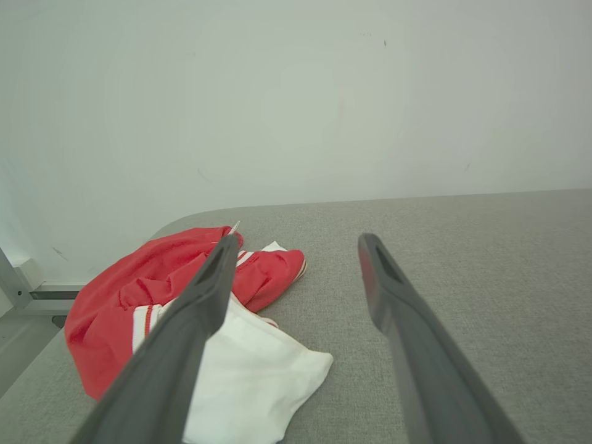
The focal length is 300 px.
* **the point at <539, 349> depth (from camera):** 22.0 centimetres
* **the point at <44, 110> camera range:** 66.3 centimetres
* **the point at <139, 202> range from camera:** 73.7 centimetres
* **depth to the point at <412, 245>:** 35.2 centimetres
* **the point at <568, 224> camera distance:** 36.6 centimetres
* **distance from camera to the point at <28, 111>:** 66.7 centimetres
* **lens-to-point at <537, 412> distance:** 18.5 centimetres
